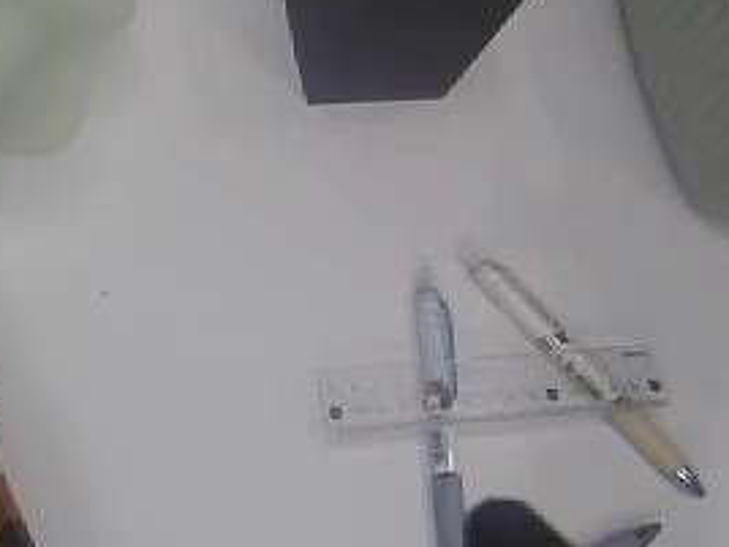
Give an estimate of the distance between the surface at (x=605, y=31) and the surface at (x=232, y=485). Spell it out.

thirty-two centimetres

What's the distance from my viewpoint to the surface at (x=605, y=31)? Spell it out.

seventy-one centimetres

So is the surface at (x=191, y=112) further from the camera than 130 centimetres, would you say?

nope

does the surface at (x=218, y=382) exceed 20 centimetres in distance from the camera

yep

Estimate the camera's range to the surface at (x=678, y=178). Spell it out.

sixty-eight centimetres

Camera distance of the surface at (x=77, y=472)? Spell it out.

fifty-three centimetres

